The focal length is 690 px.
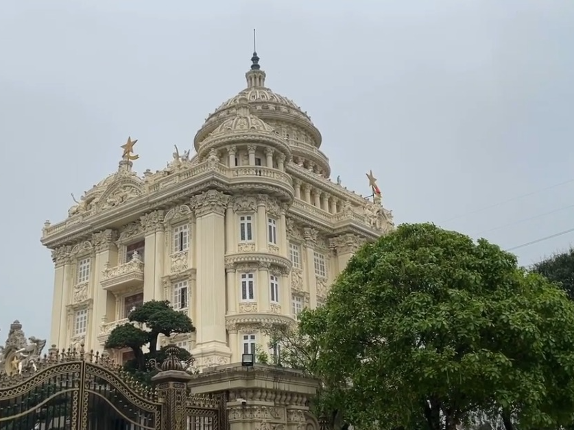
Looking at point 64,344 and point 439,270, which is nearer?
point 439,270

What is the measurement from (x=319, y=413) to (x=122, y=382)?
4.39 meters

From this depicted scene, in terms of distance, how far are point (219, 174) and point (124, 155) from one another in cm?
859

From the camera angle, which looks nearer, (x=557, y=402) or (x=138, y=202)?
(x=557, y=402)

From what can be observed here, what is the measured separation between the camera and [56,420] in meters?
10.6

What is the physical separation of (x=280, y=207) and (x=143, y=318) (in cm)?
864

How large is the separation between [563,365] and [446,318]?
2.82m

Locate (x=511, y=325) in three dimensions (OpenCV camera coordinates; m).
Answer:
(4.32, 2.13, 13.35)

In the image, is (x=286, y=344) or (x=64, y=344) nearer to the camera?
(x=286, y=344)

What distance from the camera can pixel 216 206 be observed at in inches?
1109

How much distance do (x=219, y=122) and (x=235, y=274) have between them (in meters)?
13.6

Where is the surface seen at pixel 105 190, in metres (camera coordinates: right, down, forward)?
(-8.75, -1.21, 33.41)

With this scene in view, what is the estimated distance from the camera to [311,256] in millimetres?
32531

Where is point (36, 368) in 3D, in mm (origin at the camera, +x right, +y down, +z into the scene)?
(-3839, 2344, 10609)

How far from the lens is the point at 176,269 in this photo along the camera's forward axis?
2872cm

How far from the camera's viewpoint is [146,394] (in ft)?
38.1

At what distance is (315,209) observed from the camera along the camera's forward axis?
1340 inches

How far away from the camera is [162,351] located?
22.8 metres

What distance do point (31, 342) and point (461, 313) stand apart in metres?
10.3

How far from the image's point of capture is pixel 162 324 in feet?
75.9

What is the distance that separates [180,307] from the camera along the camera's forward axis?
28.1m

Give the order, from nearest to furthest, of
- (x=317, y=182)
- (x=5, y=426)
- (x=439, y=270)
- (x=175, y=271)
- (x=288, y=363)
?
(x=5, y=426) < (x=439, y=270) < (x=288, y=363) < (x=175, y=271) < (x=317, y=182)

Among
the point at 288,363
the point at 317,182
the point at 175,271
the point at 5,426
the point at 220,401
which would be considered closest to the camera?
the point at 5,426
